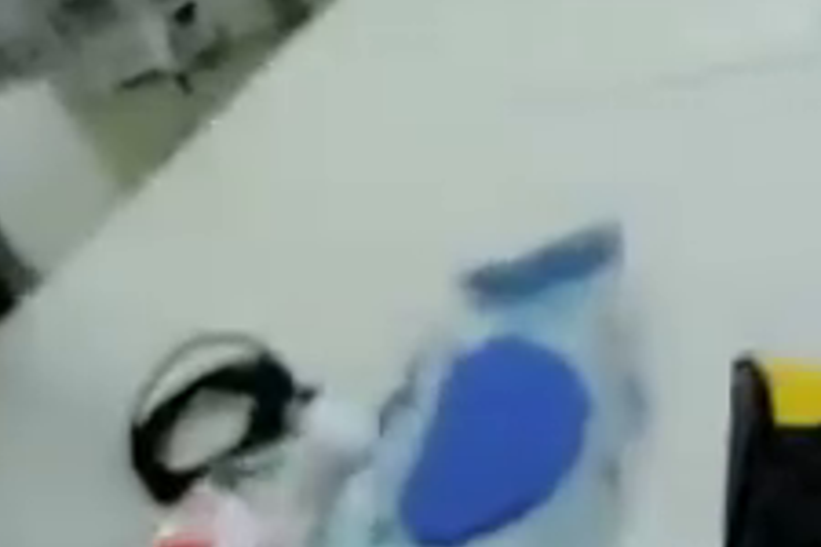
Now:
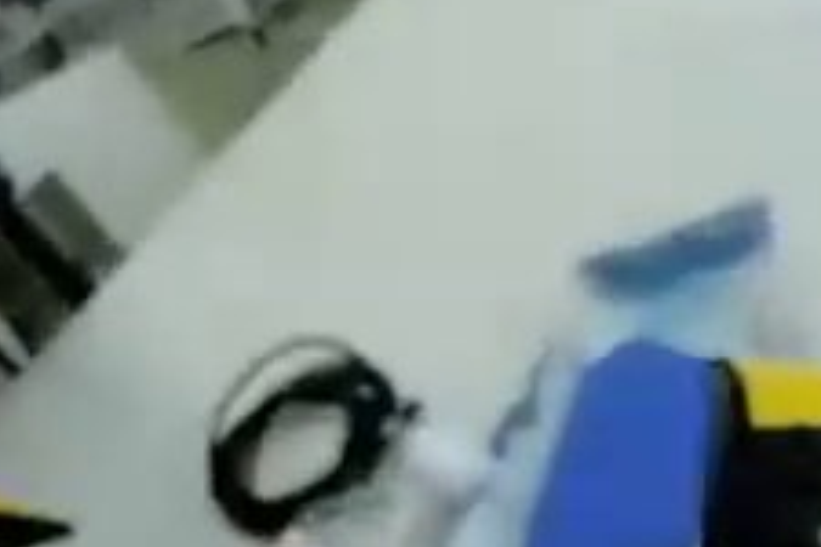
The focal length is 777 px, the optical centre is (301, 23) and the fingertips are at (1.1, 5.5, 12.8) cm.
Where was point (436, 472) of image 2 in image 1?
[330, 441]
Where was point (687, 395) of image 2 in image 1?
[552, 382]
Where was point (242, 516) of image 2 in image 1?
[157, 485]
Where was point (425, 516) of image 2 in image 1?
[317, 477]
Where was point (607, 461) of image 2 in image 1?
[476, 435]
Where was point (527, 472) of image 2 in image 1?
[404, 444]
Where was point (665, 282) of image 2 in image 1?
[531, 292]
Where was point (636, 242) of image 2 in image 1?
[509, 257]
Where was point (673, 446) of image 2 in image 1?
[536, 423]
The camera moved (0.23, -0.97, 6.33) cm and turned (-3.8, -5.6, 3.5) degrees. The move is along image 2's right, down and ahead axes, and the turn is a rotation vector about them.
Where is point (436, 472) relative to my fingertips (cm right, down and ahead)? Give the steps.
Match in image 1: (330, 441)
Lens distortion: too large to triangulate
Depth by eye ~ 26.7 cm
Right of the camera ~ 5.3 cm
Down from the camera ~ 17.8 cm
Offset = (right, down, depth) - fingertips = (5.3, 17.8, 26.7) - (1.1, 5.5, 12.8) = (4.2, 12.3, 13.9) cm
Between the fingers? no
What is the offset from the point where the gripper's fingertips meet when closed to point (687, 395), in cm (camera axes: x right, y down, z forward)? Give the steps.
Match in image 1: (552, 382)
Lens distortion: too large to triangulate
Depth by eye ~ 23.1 cm
Right of the camera ~ 13.9 cm
Down from the camera ~ 13.4 cm
Offset = (right, down, depth) - fingertips = (13.9, 13.4, 23.1) - (1.1, 5.5, 12.8) = (12.8, 7.9, 10.3) cm
Between the fingers? no
